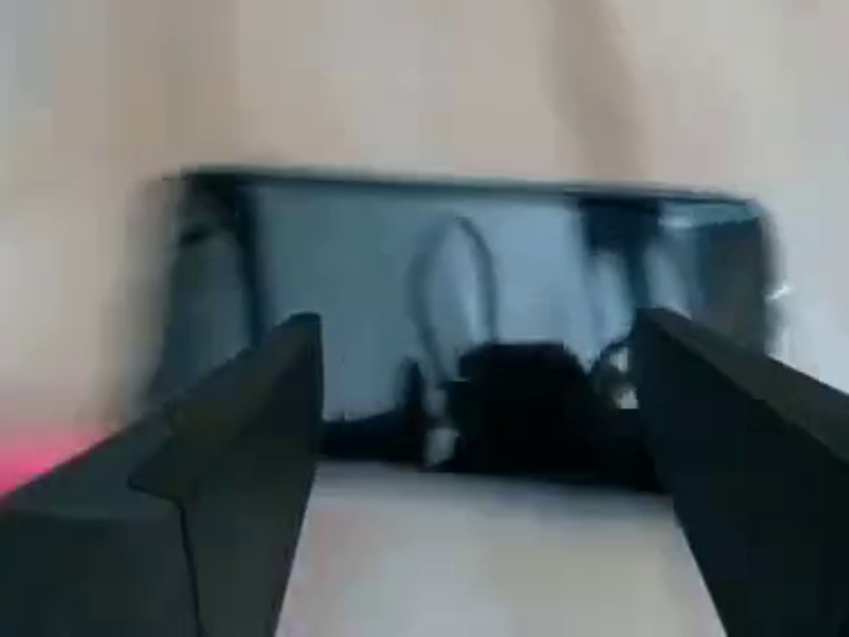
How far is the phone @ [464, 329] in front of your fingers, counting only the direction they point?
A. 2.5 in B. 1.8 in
A
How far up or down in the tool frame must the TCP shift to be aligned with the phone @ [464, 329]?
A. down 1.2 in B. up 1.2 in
A
